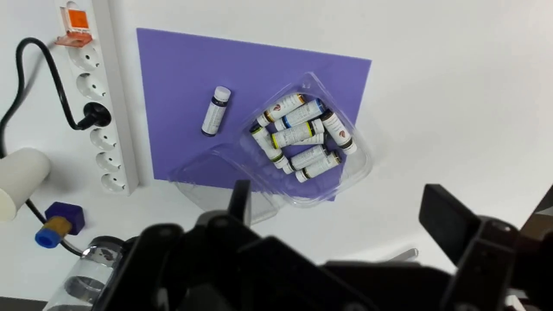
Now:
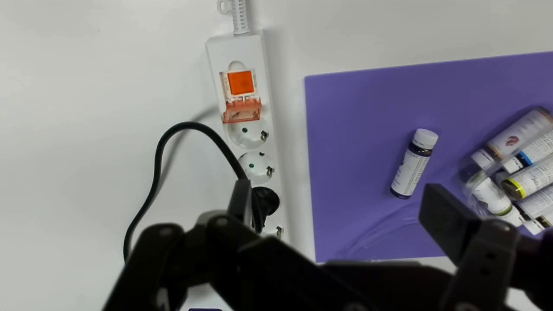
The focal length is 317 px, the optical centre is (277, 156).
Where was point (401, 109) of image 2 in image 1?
[209, 69]
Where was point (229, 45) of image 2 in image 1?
out of view
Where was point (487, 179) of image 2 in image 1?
[265, 133]
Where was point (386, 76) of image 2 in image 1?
[196, 41]
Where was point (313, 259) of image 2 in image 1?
[151, 176]
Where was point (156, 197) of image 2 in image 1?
[22, 99]
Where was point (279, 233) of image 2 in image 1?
[114, 145]
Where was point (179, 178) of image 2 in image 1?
[42, 87]
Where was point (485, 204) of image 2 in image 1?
[264, 151]
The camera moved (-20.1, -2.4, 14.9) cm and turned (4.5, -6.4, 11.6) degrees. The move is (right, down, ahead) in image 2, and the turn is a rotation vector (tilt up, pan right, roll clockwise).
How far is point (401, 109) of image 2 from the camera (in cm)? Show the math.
Same point in image 1: (209, 69)
Lens distortion: small
Without the rotation = (209, 69) rotated by (-4.5, 6.4, -11.6) degrees = (233, 108)
Parallax in x = 233 − 401 = -168 px
Pixels from centre = 233 − 277 = -44 px
Depth = (focal length × move right − pixels from centre × move ahead) ÷ parallax = (317 × (-20.1) − (-44) × 14.9) ÷ (-168) = (-6371.7 − (-655.6)) ÷ (-168) = -5716.1 ÷ (-168) = 34.0 cm
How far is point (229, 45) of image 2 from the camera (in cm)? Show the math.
Same point in image 1: out of view, so can't triangulate
Depth ≈ 27.4 cm
